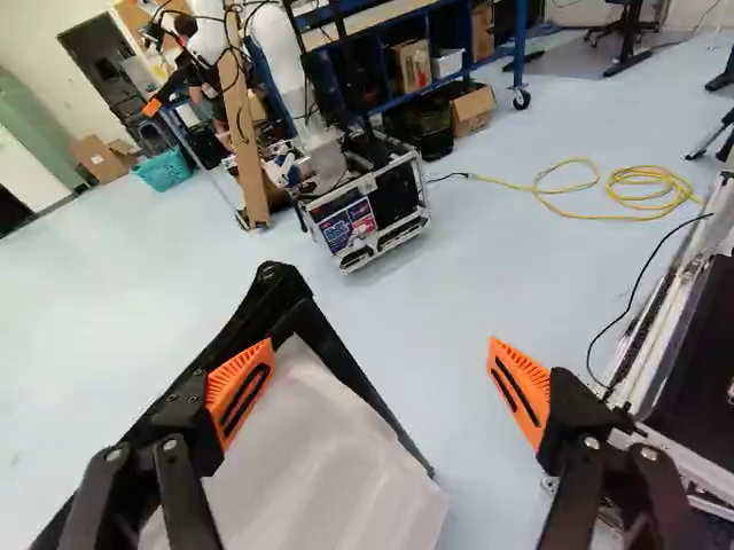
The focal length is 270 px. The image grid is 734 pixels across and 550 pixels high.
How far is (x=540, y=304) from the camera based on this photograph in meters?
1.05

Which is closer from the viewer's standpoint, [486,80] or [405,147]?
[405,147]

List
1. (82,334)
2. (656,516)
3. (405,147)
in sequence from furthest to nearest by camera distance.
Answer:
1. (82,334)
2. (405,147)
3. (656,516)

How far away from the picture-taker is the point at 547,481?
2.216 ft

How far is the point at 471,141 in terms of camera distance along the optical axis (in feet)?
6.87

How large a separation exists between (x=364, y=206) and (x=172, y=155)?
3.30 metres

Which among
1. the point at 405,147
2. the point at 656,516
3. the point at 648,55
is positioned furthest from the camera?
the point at 648,55

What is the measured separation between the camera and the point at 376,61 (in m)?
1.78

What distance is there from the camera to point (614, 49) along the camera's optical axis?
8.946 feet

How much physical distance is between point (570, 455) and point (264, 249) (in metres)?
1.94

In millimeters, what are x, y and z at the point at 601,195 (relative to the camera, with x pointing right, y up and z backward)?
(1126, 470, -1365)

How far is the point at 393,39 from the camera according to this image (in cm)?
181.0

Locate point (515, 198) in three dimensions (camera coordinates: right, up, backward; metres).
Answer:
(0.763, 0.500, -1.521)

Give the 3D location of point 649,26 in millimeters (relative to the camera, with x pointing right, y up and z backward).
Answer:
(2973, 2877, -2784)

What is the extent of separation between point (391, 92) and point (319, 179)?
1.16m

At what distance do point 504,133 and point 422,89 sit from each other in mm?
696

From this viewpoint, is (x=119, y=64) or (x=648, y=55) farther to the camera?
(x=119, y=64)

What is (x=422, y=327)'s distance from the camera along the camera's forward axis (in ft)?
3.65

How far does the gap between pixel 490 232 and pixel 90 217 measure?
16.000ft

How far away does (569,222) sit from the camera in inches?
51.17

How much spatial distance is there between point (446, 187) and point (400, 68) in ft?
2.85

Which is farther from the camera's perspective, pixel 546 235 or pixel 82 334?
pixel 82 334

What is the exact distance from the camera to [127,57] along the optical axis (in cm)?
425.3
